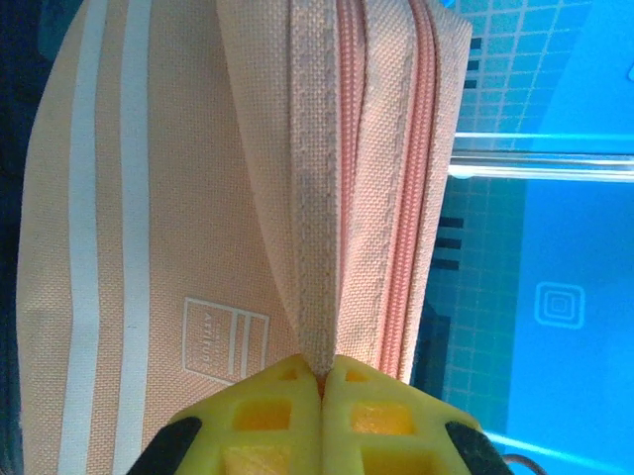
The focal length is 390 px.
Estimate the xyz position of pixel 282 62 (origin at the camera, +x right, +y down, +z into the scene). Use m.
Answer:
(-0.007, -0.034, 0.076)

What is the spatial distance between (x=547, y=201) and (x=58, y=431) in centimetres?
79.9

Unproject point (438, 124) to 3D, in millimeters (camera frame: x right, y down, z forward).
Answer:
(33, -31, 105)

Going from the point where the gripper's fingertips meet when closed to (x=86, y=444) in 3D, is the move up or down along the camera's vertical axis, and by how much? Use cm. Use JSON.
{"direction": "down", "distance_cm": 4.0}

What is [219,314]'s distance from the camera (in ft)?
0.403

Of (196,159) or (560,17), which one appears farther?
(560,17)

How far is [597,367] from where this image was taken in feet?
2.062

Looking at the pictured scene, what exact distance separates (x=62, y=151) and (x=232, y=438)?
11.3 centimetres

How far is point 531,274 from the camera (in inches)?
27.62

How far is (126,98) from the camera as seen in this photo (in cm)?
11.8

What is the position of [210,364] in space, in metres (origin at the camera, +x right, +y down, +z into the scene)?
(-0.035, 0.042, 0.126)

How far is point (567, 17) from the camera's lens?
42.6 centimetres

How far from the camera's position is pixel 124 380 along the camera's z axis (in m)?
0.132

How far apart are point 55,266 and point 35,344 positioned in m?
0.029

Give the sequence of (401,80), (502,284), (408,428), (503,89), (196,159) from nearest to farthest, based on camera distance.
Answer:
(408,428)
(401,80)
(196,159)
(503,89)
(502,284)

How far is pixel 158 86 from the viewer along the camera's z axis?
11.6 cm

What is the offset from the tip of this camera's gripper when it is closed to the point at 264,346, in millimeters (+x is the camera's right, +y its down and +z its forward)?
(-18, 0, 28)

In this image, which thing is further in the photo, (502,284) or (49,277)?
(502,284)

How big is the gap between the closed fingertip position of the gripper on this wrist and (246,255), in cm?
4.4

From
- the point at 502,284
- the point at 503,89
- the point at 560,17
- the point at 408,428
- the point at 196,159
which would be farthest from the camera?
the point at 502,284

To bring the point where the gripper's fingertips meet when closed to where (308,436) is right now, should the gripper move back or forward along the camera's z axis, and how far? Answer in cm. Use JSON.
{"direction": "back", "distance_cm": 3.4}

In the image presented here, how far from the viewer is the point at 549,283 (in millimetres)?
687

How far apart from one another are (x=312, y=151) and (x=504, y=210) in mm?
760

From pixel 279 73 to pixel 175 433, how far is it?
6.7 cm

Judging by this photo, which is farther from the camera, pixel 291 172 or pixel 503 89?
pixel 503 89

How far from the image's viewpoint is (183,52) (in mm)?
113

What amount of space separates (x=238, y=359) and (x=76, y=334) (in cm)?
5.8
